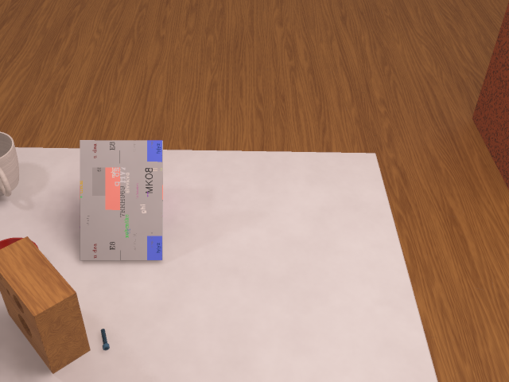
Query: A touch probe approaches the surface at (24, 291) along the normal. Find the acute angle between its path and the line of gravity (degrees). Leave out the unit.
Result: 0
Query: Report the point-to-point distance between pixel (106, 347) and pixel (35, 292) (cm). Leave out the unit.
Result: 14
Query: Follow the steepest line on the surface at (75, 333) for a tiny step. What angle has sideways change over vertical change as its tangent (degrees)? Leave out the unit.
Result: 0
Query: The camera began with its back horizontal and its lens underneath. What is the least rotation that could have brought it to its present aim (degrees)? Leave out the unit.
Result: 49
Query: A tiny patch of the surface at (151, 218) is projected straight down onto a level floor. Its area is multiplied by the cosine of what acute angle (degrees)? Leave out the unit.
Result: 51
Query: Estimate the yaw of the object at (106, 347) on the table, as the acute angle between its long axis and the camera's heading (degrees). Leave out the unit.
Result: 21
